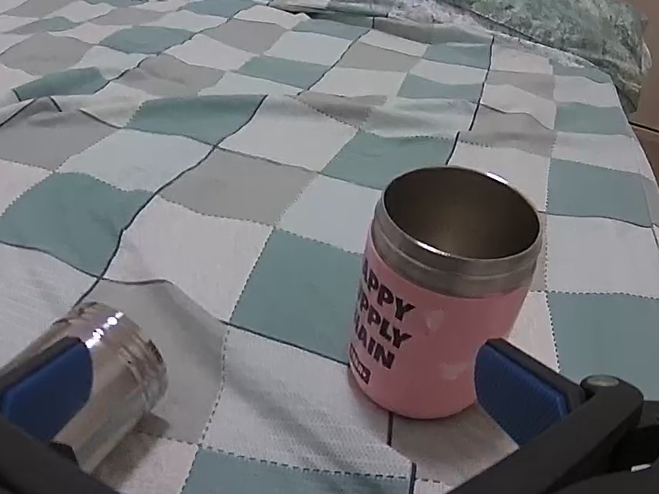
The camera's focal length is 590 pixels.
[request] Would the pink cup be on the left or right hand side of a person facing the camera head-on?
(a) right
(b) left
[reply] b
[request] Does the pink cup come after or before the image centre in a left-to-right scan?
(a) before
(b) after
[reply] b
